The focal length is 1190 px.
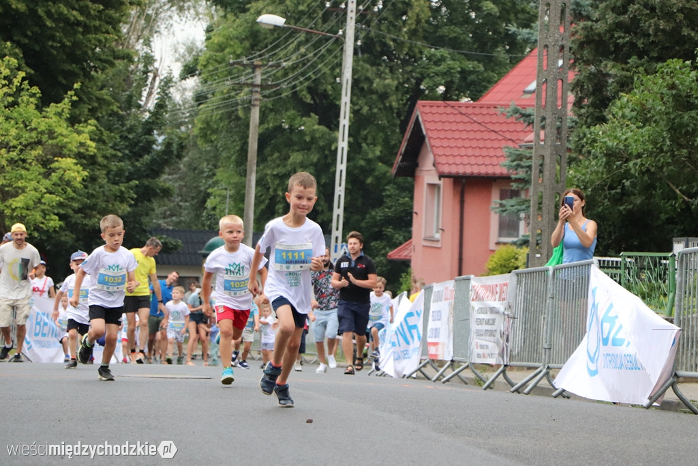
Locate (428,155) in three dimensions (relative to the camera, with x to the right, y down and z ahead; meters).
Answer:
(2.71, -2.63, 40.59)

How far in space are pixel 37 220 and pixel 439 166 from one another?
12.7 metres

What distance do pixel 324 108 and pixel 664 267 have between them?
33.8 m

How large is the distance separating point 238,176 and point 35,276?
29.3 meters

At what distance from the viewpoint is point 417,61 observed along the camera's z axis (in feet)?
168

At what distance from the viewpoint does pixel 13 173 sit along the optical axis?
103ft

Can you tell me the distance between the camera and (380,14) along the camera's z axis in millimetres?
48375

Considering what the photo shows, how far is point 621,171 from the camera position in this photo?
19703 millimetres

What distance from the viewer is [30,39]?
3406 centimetres

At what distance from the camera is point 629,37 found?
23.0 metres

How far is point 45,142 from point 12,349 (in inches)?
376

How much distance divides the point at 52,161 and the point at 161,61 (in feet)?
89.3

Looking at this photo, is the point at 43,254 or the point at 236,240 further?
the point at 43,254

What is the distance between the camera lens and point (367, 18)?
159 ft

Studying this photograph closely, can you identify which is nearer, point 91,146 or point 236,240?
point 236,240

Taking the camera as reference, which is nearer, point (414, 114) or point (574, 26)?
point (574, 26)

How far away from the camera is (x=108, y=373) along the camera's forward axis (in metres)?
12.0

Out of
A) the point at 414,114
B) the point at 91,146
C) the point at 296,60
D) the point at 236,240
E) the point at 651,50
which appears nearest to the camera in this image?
the point at 236,240

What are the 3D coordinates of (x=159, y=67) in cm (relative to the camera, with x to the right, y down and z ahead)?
(-940, -817, 5884)

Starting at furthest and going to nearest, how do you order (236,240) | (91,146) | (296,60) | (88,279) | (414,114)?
(296,60) → (414,114) → (91,146) → (88,279) → (236,240)

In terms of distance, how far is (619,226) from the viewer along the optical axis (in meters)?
23.9

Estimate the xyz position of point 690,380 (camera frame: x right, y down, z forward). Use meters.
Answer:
(3.35, 1.44, 11.64)

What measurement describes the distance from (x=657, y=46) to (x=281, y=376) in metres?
16.0
